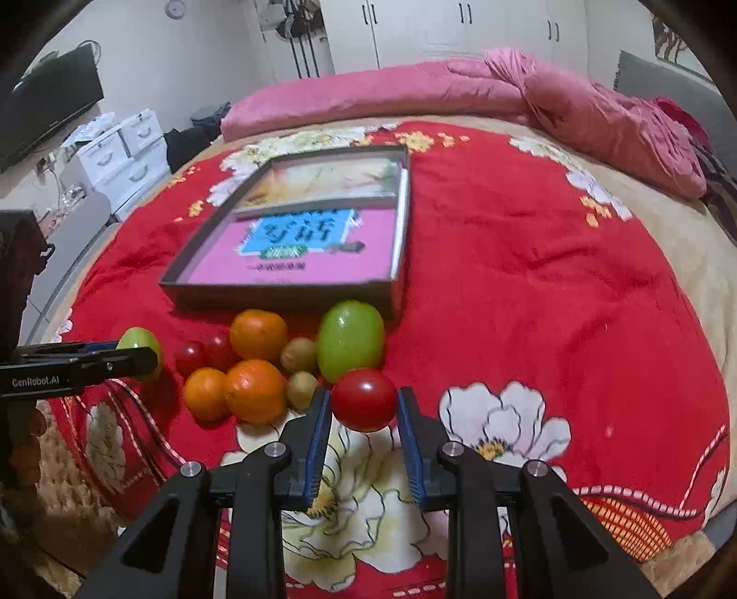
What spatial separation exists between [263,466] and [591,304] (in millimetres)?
243

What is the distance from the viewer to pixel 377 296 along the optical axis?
189 mm

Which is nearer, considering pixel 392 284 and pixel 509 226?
pixel 392 284

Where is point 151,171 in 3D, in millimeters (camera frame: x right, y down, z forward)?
(-1169, -823, 1046)

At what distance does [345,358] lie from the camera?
0.544 ft

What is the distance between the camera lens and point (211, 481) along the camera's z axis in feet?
0.203

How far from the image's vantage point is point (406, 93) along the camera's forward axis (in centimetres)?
55.6

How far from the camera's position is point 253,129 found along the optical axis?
665 mm

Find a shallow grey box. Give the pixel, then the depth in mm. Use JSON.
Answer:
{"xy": [286, 297], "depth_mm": 198}

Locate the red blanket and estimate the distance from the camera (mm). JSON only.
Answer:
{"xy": [530, 295], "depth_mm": 193}

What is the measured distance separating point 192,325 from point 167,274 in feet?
0.213

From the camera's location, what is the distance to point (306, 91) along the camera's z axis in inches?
24.85

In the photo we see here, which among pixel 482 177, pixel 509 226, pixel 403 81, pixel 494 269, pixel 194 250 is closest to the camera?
pixel 494 269

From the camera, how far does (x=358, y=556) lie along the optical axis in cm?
11.4

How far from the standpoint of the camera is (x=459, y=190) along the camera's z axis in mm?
292

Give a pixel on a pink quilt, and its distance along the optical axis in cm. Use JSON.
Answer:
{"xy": [415, 92], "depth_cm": 55.1}

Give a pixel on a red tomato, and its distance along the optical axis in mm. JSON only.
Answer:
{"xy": [364, 399], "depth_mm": 112}

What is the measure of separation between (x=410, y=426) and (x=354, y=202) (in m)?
0.267

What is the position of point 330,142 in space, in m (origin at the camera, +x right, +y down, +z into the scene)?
(-0.067, -0.343, 0.458)

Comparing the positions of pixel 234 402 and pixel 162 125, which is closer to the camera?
pixel 234 402

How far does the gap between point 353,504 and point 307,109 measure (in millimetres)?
857
